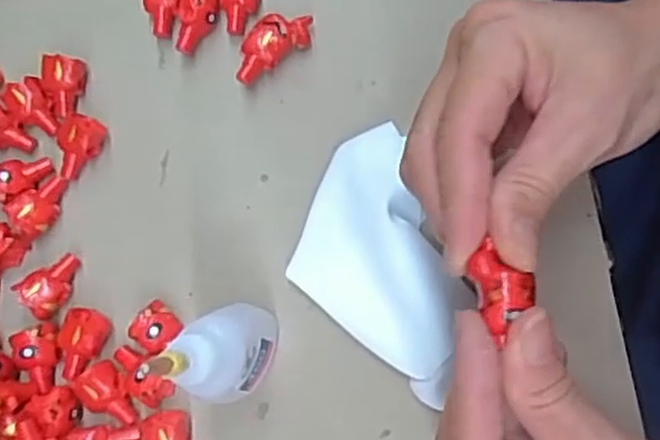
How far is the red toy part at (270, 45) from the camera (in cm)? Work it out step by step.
Opposite edges: (238, 70), (313, 19)
Real span ≈ 3.8 cm
Span in pixels = √((313 − 238)² + (70 − 19)²) = 91 px
Focal length ≈ 750 px
Depth = focal length × real span ÷ span in pixels = 750 × 3.8 ÷ 91 = 31.3 cm
